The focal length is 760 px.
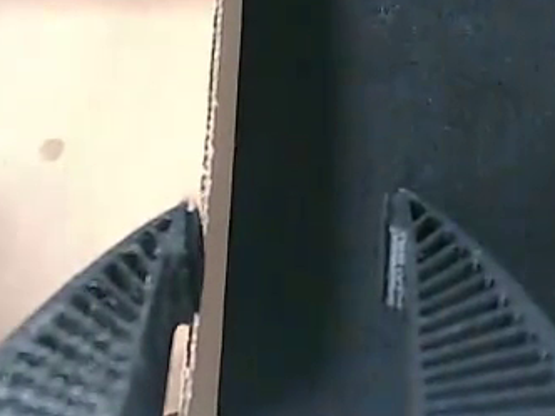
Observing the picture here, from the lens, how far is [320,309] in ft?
0.636

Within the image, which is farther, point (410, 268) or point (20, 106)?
point (20, 106)

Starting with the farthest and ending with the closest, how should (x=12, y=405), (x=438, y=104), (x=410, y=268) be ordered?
(x=438, y=104), (x=410, y=268), (x=12, y=405)

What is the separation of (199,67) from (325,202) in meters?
0.053

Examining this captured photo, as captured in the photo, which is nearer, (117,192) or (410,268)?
(410,268)

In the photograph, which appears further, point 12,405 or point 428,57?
point 428,57

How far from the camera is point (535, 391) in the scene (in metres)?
0.093

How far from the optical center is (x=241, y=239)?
201 millimetres

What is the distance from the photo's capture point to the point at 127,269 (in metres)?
0.116

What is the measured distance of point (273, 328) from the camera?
0.194 metres

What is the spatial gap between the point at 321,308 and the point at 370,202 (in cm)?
3.0

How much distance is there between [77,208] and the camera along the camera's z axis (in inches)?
8.06

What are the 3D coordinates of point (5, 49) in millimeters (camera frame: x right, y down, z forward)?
(-80, -47, 220)

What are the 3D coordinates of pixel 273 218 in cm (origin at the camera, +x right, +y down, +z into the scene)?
(-0.1, 0.3, 20.1)

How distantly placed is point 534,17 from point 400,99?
4.4 centimetres

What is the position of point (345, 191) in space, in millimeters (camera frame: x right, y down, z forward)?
(18, -4, 201)

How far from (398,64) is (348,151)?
1.15 inches

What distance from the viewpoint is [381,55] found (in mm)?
210

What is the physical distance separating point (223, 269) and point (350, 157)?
0.047 metres

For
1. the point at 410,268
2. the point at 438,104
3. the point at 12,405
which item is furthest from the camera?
the point at 438,104

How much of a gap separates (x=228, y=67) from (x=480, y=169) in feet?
0.233

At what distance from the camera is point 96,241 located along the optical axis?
0.201m

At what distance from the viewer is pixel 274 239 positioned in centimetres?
19.9
